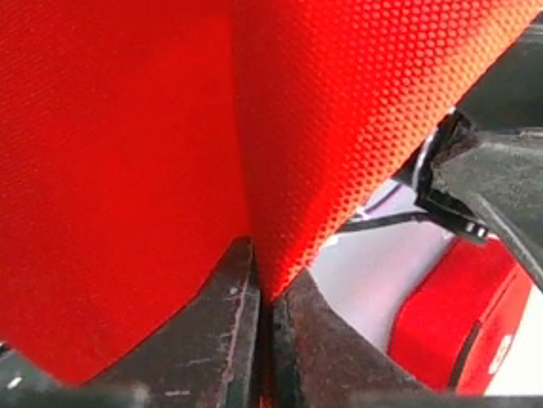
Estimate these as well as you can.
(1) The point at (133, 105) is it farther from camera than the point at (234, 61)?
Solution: Yes.
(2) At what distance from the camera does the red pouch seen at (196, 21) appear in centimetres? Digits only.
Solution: 14.4
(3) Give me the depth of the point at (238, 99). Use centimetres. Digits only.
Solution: 12.6
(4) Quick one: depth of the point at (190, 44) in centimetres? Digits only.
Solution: 14.6
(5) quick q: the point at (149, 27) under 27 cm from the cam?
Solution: Yes.
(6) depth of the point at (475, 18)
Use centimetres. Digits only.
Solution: 10.7
